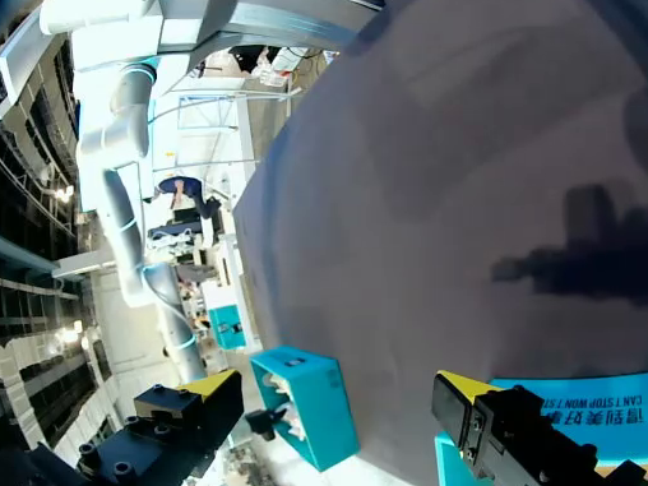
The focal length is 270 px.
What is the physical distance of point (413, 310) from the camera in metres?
0.406

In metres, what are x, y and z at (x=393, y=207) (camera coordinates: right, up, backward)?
(0.110, 0.059, -0.421)

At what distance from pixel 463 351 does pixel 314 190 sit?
45.6 cm

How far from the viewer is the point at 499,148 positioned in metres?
0.259

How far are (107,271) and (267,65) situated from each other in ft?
21.904

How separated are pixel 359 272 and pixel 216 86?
363.3 cm

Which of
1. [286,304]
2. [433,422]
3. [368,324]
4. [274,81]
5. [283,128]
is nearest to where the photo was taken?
[433,422]

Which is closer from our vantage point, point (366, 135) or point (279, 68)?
point (366, 135)

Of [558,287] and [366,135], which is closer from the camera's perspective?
[558,287]

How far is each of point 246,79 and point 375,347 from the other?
3.734m

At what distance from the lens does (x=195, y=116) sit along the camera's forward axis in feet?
10.203

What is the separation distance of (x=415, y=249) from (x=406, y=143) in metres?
0.164

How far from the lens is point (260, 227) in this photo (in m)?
0.947

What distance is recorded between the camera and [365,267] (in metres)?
0.497

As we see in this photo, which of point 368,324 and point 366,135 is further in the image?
point 368,324

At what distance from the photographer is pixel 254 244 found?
1.035 meters

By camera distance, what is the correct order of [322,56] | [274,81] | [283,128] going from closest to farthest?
1. [283,128]
2. [322,56]
3. [274,81]

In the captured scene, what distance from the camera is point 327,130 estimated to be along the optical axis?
0.546m

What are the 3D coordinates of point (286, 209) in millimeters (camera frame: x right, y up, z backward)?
(-106, 94, -753)

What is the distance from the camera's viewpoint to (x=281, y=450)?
4546 millimetres

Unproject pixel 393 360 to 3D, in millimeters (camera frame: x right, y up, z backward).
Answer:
(128, -215, -453)

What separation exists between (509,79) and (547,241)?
0.200m

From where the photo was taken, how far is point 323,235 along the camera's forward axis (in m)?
0.608
